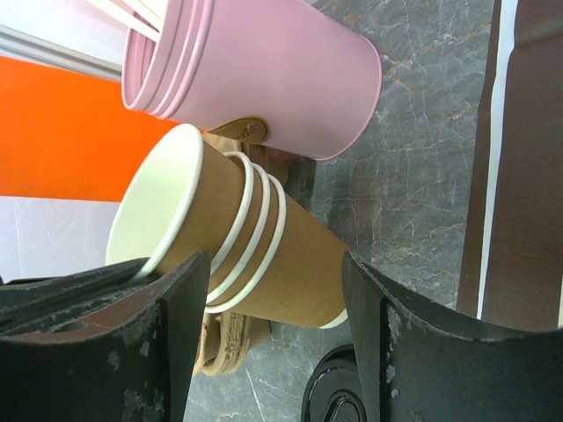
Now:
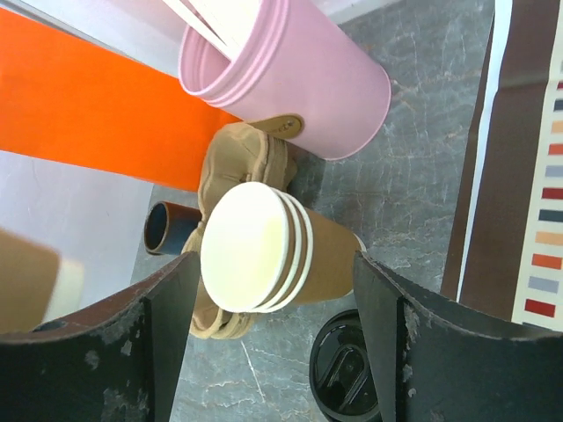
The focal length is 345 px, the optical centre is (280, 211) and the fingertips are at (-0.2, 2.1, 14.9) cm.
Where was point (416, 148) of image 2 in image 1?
[415, 137]
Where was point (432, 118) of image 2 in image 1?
[431, 97]
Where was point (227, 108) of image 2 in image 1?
[173, 118]
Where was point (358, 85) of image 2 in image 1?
[333, 68]
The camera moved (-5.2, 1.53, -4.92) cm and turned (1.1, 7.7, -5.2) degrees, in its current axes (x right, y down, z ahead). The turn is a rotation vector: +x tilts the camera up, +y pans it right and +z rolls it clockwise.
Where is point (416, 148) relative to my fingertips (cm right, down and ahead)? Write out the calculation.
Match in image 1: (415, 137)
Lens distortion: small
Corrected for the turn = (415, 137) rotated by (-1.1, -7.7, 5.2) degrees = (369, 157)
Disparity in x = 369 − 416 = -47 px
Pixels from centre = 369 − 280 = 89 px
Depth = (focal length × move right − pixels from centre × move ahead) / disparity = (345 × (-5.2) − 89 × (-4.92)) / (-47) = (-1794 − (-437.88)) / (-47) = -1356.12 / (-47) = 28.9 cm
Right of the camera = (x − centre x) × depth / focal length = (416 − 280) × 28.9 / 345 = 11.4 cm
Down from the camera = (y − centre y) × depth / focal length = (148 − 211) × 28.9 / 345 = -5.3 cm
Offset = (right, down, depth) − fingertips = (11.4, -5.3, 28.9) − (-0.2, 2.1, 14.9) = (11.6, -7.4, 14.0) cm
Would the fingertips close on that exact spot? no
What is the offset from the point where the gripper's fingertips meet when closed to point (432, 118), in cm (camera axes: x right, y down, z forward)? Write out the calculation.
Match in image 1: (431, 97)
Lens distortion: small
Corrected for the turn = (431, 97) rotated by (-1.1, -7.7, 5.2) degrees = (387, 121)
Disparity in x = 387 − 432 = -45 px
Pixels from centre = 387 − 280 = 107 px
Depth = (focal length × move right − pixels from centre × move ahead) / disparity = (345 × (-5.2) − 107 × (-4.92)) / (-45) = (-1794 − (-526.44)) / (-45) = -1267.56 / (-45) = 28.2 cm
Right of the camera ≈ 12.6 cm
Down from the camera ≈ -7.8 cm
Offset = (right, down, depth) − fingertips = (12.6, -7.8, 28.2) − (-0.2, 2.1, 14.9) = (12.8, -9.9, 13.3) cm
Would the fingertips close on that exact spot? no
